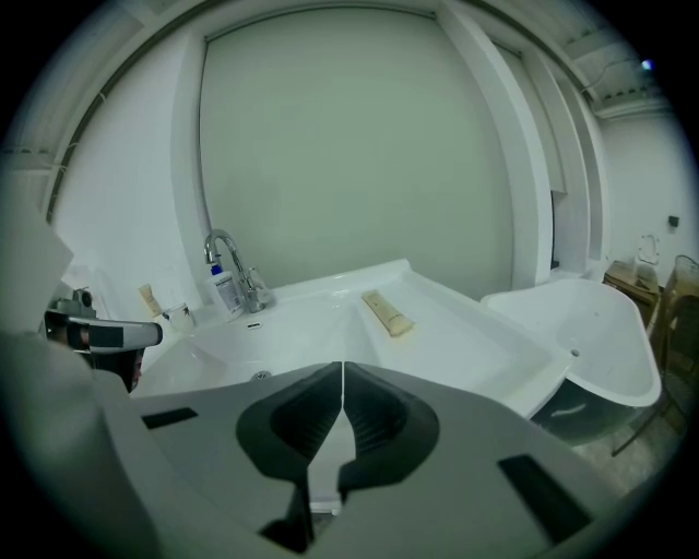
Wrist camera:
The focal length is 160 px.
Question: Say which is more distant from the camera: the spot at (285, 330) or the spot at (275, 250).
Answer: the spot at (275, 250)

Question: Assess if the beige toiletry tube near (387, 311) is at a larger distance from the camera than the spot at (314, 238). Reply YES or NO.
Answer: NO

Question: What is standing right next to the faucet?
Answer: A white bottle with a blue top

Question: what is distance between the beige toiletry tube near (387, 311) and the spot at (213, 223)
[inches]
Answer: approx. 29.7 inches

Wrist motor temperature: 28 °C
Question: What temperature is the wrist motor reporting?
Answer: 28 °C

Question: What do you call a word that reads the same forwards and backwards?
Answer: It is called a palindrome.

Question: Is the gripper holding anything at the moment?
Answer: No, nothing

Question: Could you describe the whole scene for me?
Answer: A gripper with dark jaws reaches toward a white washbasin with a chrome faucet and some toiletries around it. A white bathtub with a dark outside stands to the right, near a transparent chair. Behind the basin is a large pale panel set in white walls.

